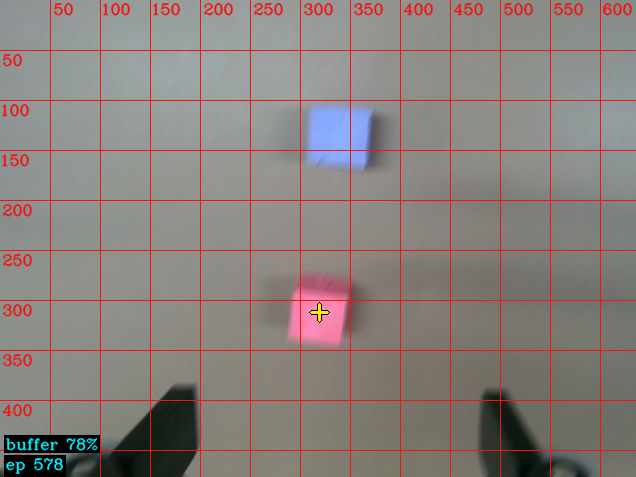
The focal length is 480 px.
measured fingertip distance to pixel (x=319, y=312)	38.0 cm
